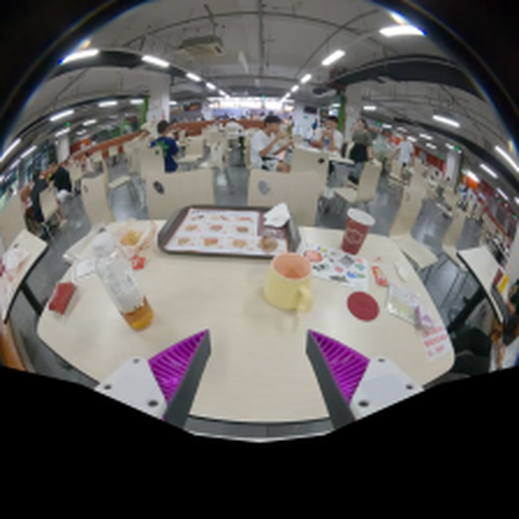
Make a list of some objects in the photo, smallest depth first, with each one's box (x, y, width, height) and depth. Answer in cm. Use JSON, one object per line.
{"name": "clear plastic bottle", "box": [93, 232, 60, 99], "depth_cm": 25.6}
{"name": "yellow mug", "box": [264, 253, 49, 60], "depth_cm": 37.4}
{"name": "red round coaster", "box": [348, 292, 32, 30], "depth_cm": 43.8}
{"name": "red packet", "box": [132, 257, 14, 14], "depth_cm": 49.7}
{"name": "red packet", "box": [371, 266, 18, 21], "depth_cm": 52.6}
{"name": "red paper cup", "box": [343, 209, 32, 46], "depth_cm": 53.1}
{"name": "sticker sheet", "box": [301, 243, 67, 49], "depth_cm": 55.0}
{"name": "brown serving tray", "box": [158, 204, 143, 56], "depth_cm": 61.9}
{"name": "sticker sheet", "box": [167, 209, 120, 48], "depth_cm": 63.6}
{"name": "food wrapper", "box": [114, 220, 44, 40], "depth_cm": 65.2}
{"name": "crumpled white napkin", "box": [264, 204, 26, 23], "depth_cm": 70.2}
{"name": "beige chair", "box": [146, 169, 69, 51], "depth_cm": 86.5}
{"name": "beige chair", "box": [248, 169, 74, 58], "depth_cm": 92.2}
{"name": "beige chair", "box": [389, 188, 49, 85], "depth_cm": 123.0}
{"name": "beige chair", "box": [334, 162, 48, 49], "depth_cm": 181.5}
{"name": "beige chair", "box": [176, 137, 28, 30], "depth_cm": 306.3}

